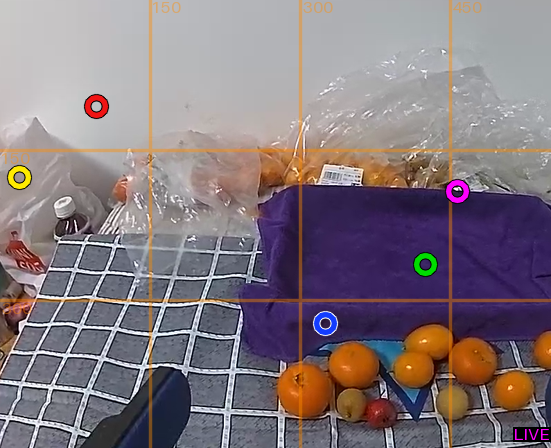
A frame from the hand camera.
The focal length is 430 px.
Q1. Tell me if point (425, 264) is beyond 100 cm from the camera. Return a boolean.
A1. False

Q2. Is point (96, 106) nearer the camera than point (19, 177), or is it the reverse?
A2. Point (19, 177)

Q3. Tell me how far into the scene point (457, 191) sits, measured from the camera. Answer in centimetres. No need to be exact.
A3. 50 cm

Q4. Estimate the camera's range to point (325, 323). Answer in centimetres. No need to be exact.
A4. 36 cm

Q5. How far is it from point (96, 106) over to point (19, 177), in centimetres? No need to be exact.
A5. 19 cm

